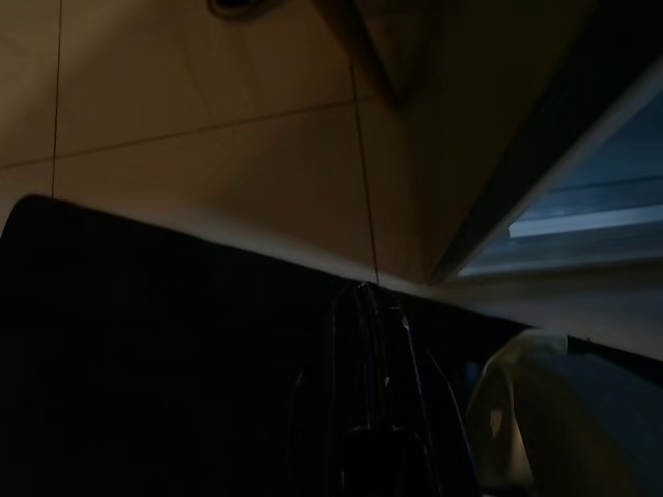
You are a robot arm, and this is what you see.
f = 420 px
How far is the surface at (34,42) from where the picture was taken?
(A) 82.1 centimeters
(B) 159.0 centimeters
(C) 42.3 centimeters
A
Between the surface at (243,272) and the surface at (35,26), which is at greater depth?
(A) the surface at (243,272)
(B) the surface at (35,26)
B
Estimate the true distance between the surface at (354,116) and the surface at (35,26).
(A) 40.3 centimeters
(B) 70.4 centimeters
B
